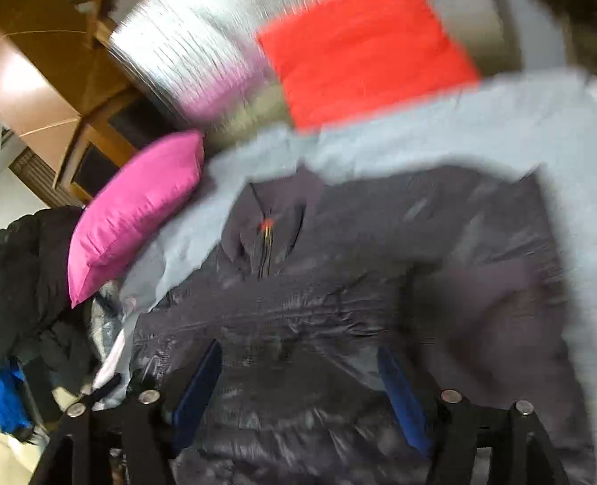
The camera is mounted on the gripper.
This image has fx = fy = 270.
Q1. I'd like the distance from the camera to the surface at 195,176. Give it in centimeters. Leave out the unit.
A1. 39.5

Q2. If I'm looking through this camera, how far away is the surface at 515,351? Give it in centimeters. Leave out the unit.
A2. 10.9

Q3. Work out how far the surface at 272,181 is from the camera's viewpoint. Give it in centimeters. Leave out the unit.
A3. 38.5

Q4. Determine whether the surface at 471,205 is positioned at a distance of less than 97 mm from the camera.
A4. no

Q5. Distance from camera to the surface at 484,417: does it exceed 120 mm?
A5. no

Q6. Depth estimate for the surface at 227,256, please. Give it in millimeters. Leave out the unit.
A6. 364

